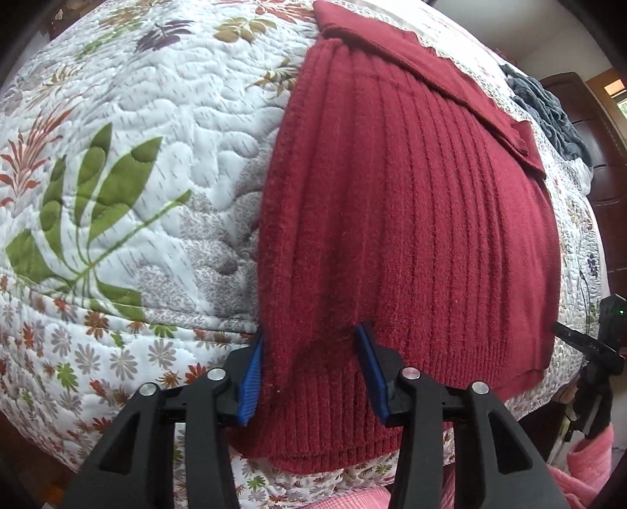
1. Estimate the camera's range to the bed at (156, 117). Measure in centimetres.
Its depth is about 8.8 centimetres.
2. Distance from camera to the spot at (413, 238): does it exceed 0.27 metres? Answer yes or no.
No
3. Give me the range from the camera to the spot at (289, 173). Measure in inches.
Close to 4.4 inches.
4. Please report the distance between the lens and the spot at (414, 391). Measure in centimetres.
Maybe 6.8 centimetres.
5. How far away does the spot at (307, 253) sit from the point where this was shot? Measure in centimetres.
The spot at (307, 253) sits about 11.5 centimetres away.
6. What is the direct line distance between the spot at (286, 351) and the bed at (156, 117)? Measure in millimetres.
138 millimetres or so.
